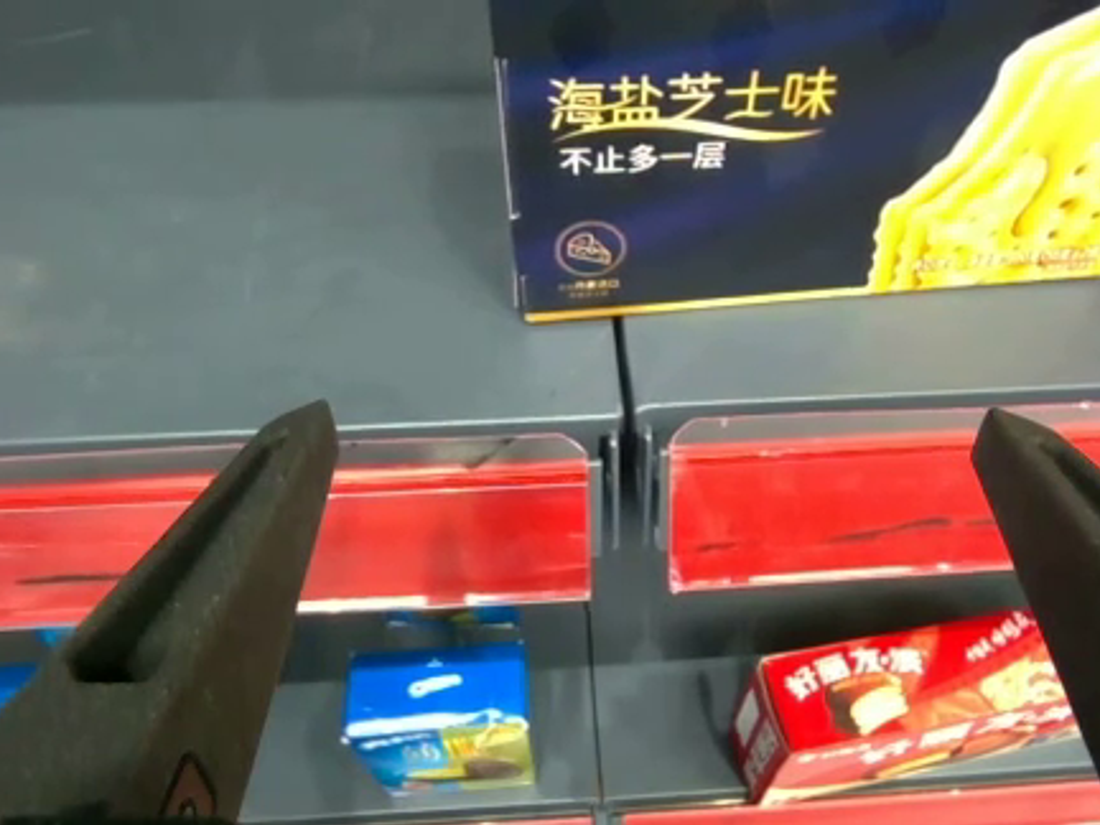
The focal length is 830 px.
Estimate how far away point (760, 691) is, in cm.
45.8
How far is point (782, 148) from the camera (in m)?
0.18
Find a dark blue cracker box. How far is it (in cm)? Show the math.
Location: (439, 734)
Edge pixels: (344, 727), (526, 713)
Size in pixels = sqrt((526 - 344)**2 + (727 - 713)**2) = 183 px
Actual size ~ 9.6 cm
Depth = focal length * actual size / size in pixels = 830 * 9.6 / 183 = 43.5 cm
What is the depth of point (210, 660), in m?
0.08
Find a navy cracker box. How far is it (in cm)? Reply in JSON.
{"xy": [772, 148], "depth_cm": 17.8}
